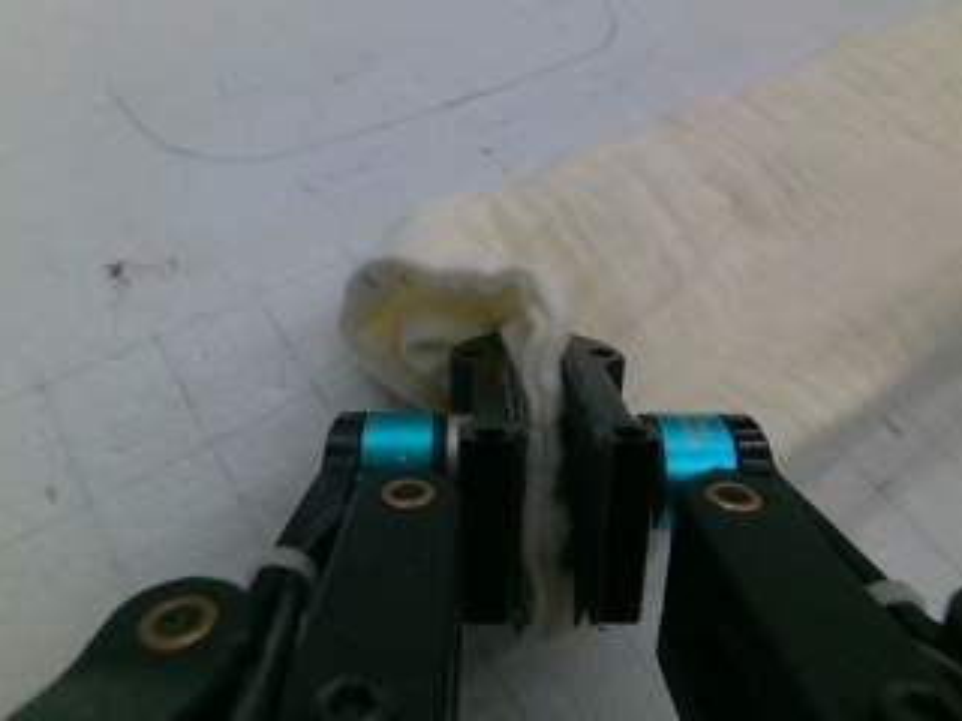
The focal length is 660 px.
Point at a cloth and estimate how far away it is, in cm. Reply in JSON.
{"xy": [783, 238], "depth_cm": 12.3}
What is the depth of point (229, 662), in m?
0.05
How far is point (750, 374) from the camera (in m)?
0.10
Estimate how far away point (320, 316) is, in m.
0.13
